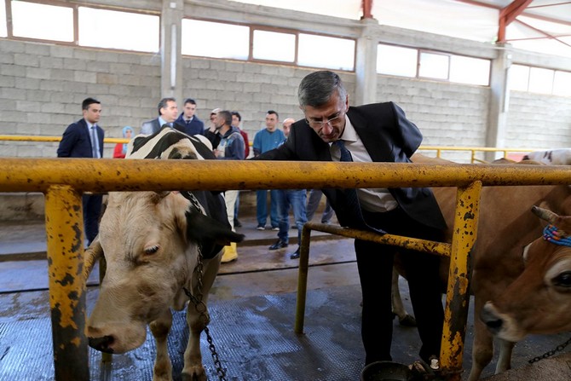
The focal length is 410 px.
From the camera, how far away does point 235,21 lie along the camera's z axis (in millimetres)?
10008

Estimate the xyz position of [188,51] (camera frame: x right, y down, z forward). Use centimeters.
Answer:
(-229, -328, 973)

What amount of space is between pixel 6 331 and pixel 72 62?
734 cm

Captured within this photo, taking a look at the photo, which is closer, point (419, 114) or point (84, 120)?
point (84, 120)

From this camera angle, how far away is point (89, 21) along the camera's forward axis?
8812mm

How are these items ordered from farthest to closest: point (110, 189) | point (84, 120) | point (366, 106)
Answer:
point (84, 120), point (366, 106), point (110, 189)

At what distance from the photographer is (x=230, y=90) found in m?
10.2

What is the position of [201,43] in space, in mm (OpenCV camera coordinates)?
(-2008, -3526, 9844)

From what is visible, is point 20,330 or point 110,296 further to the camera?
point 20,330

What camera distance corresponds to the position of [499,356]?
2588 mm

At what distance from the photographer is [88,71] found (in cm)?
887

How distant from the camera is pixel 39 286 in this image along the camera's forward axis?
13.0ft

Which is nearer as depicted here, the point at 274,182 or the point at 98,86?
the point at 274,182

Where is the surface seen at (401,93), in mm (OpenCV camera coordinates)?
(3493, -2917, 12359)

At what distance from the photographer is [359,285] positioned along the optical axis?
4234mm

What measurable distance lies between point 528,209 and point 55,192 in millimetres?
2311

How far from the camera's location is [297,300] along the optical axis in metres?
2.92

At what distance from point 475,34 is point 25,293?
1418cm

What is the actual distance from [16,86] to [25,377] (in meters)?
7.93

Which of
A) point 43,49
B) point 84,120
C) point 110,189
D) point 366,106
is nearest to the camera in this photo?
point 110,189

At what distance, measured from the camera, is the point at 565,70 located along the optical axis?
1506 cm

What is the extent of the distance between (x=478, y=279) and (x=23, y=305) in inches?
140

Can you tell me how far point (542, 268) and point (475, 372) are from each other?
97 cm
